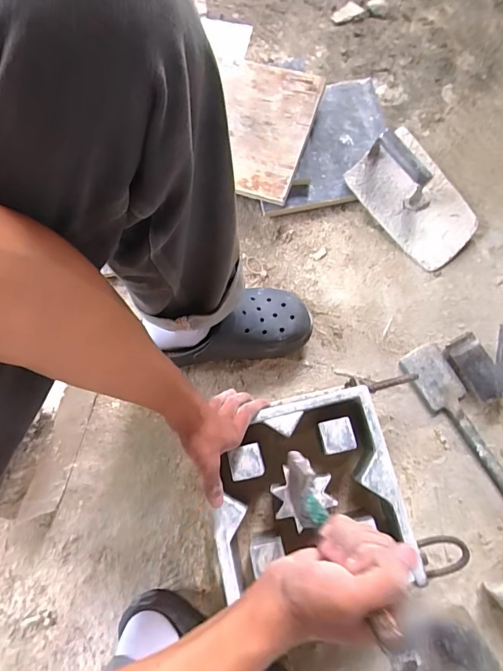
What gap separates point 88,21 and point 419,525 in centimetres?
66.1

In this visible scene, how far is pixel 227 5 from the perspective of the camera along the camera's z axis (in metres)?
0.886

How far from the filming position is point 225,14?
87.5cm

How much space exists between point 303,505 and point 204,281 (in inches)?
10.08

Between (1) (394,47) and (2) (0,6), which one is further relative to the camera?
(1) (394,47)

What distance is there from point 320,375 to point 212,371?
17.7 cm

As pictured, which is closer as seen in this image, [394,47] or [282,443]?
[282,443]

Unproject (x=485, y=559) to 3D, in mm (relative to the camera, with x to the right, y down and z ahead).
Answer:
(334, 320, 579)

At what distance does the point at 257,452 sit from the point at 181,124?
39.0 cm

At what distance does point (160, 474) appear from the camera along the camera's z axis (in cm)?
62.9

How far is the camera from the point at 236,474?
503 mm

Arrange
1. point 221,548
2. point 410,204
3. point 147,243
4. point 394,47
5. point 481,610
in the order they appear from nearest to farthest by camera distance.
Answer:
point 147,243, point 221,548, point 481,610, point 410,204, point 394,47

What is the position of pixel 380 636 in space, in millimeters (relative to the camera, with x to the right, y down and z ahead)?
(75, 175, 236)

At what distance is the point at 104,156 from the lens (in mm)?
222

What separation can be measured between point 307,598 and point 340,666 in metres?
0.409

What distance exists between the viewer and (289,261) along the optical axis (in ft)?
2.334

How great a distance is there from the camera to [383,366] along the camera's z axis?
653 mm

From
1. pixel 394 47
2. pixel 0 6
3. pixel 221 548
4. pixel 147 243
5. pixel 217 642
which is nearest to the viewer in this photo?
pixel 0 6

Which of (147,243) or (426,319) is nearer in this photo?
(147,243)

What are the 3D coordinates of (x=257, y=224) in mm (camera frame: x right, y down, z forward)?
(11, -199, 730)

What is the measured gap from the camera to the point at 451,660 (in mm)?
506

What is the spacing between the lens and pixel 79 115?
0.662ft

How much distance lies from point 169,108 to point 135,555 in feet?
1.977
